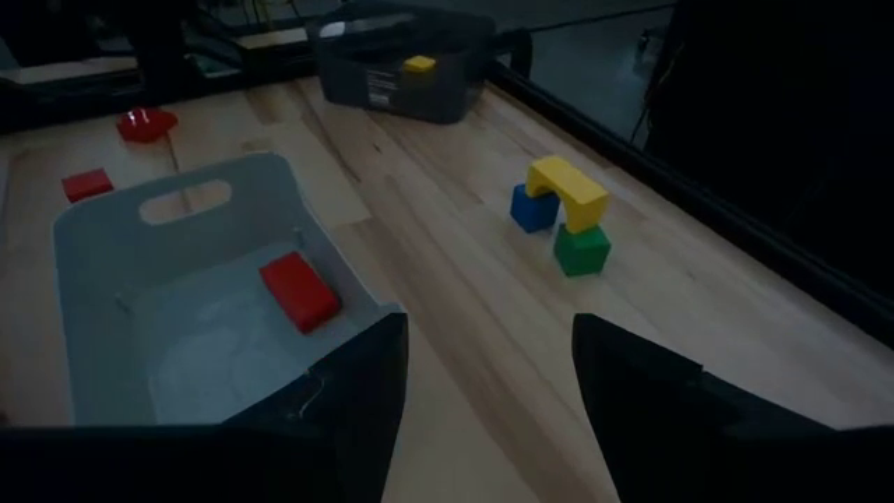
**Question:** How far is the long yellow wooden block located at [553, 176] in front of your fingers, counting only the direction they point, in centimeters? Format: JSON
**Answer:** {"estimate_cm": 25.1}

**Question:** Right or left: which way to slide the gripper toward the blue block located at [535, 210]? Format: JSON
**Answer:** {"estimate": "right"}

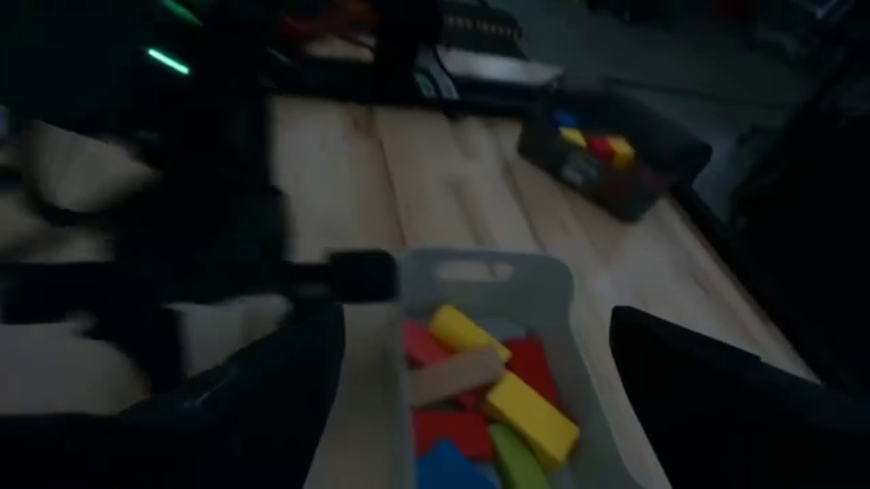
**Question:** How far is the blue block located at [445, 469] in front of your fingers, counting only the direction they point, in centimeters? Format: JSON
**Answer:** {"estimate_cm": 8.5}

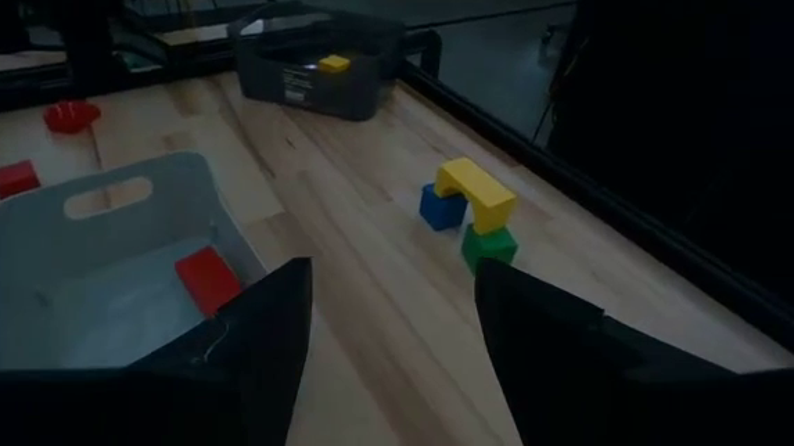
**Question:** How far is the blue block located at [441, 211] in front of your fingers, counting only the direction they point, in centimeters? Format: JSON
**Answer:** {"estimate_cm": 26.0}

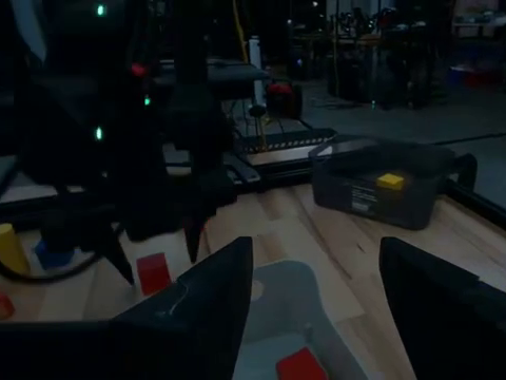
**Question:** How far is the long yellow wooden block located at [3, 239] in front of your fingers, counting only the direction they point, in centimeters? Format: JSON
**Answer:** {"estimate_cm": 24.6}

